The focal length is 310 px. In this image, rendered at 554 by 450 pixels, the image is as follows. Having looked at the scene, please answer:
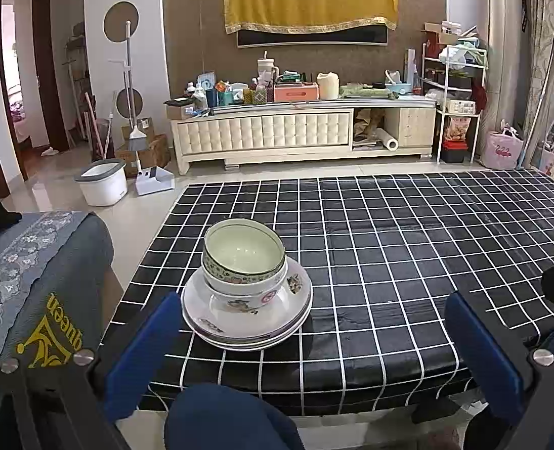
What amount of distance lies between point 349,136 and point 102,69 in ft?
6.04

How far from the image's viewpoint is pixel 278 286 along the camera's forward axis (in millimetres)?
369

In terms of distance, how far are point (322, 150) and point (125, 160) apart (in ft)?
4.17

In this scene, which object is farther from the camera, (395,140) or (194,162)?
(194,162)

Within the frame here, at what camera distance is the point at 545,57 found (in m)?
1.24

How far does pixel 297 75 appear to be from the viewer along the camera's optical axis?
5.382 ft

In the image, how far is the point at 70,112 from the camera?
2.73 m

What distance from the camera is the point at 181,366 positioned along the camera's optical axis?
0.35m

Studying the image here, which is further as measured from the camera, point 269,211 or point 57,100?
point 57,100

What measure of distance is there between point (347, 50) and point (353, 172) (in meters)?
0.84

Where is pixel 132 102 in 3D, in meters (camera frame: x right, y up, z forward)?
(-0.831, 0.663, 1.513)

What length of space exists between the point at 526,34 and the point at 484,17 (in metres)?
0.35

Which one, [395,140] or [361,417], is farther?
[395,140]

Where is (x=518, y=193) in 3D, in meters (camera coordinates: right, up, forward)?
(0.628, 0.069, 0.627)

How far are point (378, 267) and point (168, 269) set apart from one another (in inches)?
13.95

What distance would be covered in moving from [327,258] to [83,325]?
1.880 feet

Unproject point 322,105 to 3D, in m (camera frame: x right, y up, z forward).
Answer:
(0.254, 0.682, 1.673)

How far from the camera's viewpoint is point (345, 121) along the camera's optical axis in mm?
1743

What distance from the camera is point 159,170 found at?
181.2 cm

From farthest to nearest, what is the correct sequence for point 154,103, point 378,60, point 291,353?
1. point 154,103
2. point 378,60
3. point 291,353

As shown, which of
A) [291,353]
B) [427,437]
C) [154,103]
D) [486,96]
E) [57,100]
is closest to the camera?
[291,353]

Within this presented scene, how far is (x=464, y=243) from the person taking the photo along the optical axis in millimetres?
501

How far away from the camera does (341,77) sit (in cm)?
187.3
